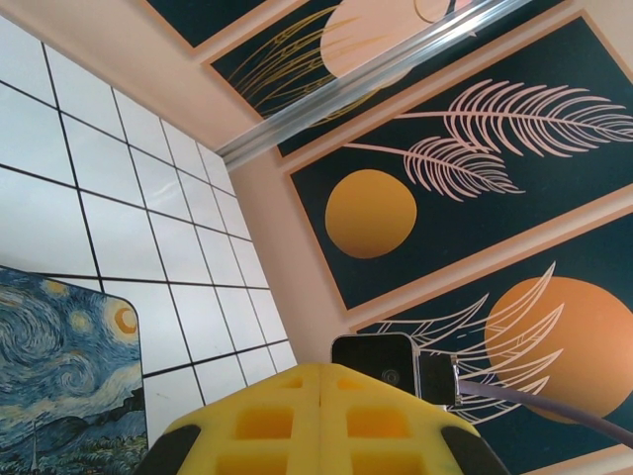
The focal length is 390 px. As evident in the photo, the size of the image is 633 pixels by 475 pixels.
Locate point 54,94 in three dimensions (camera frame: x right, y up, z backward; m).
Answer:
(-0.288, 0.161, -0.429)

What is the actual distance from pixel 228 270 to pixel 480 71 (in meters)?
0.593

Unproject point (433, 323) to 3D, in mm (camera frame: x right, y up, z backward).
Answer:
(214, -149, -700)

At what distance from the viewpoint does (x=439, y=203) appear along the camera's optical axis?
0.728 meters

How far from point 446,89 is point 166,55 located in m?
0.508

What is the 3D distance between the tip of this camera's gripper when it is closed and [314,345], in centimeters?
68.2

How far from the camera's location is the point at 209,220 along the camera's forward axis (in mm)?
641

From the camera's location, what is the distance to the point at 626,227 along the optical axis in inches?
24.71

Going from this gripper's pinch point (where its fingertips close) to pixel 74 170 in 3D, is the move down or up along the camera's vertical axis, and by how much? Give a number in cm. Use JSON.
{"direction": "up", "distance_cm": 10.6}

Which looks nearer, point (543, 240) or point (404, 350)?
point (404, 350)

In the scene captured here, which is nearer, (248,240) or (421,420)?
(421,420)

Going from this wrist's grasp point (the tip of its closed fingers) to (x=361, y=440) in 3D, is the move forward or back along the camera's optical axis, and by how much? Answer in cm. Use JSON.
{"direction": "back", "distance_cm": 3.4}

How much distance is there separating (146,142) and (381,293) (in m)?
0.473

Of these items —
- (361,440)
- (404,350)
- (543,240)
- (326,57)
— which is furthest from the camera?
(326,57)

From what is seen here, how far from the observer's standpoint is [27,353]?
203 millimetres

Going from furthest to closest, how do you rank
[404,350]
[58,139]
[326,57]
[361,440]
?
[326,57] > [58,139] > [404,350] > [361,440]

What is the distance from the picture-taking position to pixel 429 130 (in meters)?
0.754

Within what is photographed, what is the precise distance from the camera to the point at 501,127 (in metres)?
0.711

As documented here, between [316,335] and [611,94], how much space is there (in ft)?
2.204

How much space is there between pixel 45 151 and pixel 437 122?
639 millimetres

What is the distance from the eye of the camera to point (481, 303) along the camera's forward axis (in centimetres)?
68.0

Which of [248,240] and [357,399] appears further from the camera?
[248,240]

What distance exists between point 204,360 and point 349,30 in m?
0.587

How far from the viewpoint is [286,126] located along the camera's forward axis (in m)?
0.832

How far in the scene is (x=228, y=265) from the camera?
632mm

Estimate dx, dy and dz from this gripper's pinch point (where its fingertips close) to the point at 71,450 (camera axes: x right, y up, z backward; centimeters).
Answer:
(-12.9, -7.7, -10.9)

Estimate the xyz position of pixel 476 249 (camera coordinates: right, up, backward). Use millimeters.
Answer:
(288, -18, -696)
